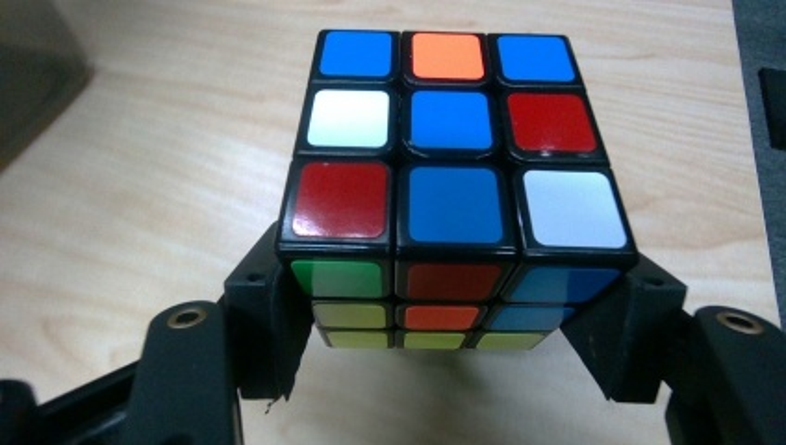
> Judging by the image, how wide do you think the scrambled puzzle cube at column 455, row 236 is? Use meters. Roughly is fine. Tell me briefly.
Just about 0.05 m.
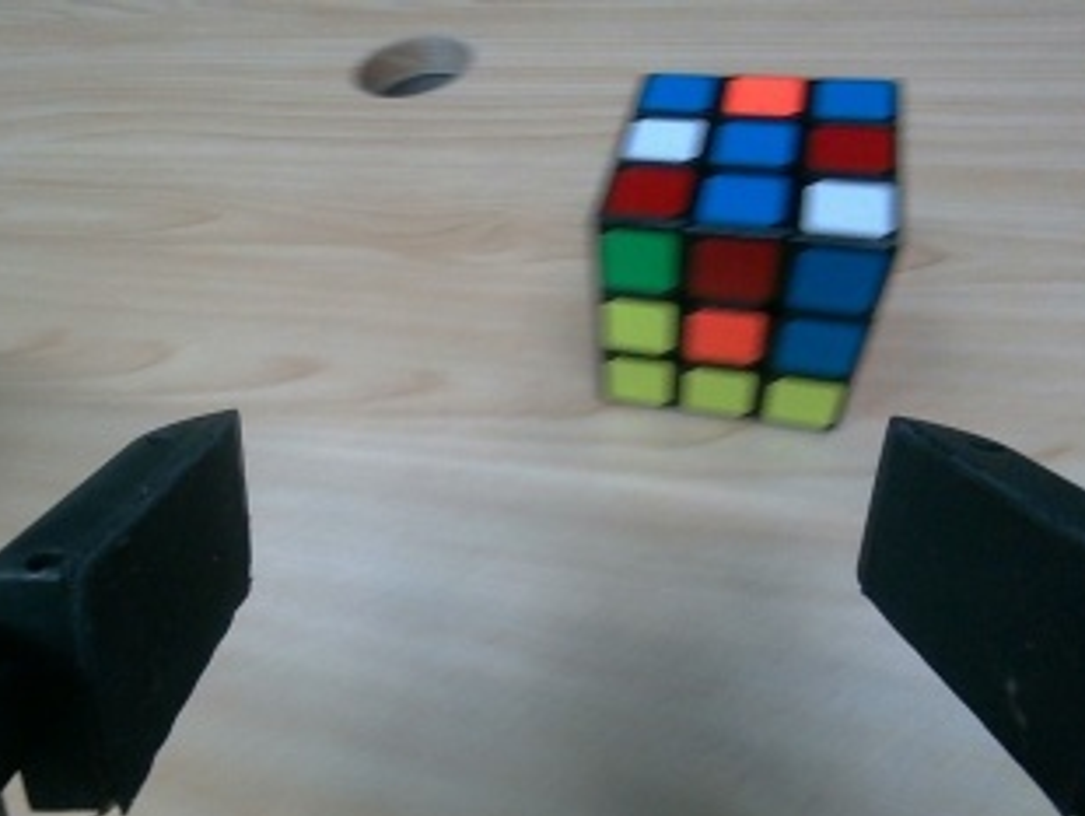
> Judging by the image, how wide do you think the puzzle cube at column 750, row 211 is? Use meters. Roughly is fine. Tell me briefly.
Just about 0.05 m.
